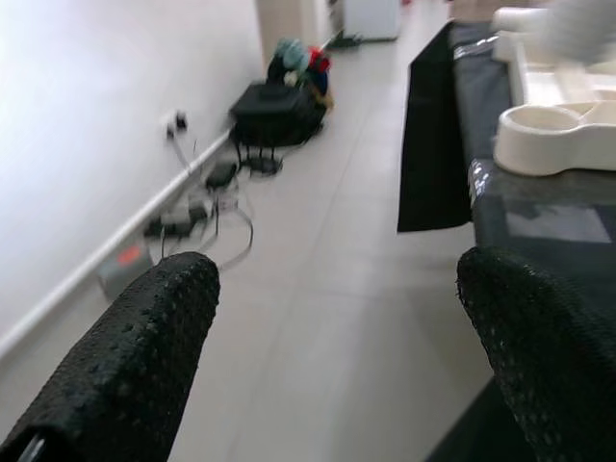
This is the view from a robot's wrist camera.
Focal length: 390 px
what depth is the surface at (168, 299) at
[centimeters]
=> 7.3 centimeters
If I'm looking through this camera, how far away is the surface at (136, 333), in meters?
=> 0.063 meters
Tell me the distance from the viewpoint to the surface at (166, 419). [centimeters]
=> 6.7 centimeters
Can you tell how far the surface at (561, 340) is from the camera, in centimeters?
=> 6.5 centimeters
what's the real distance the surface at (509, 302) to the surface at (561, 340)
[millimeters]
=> 13 millimeters
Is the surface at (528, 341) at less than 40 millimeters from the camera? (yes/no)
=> no
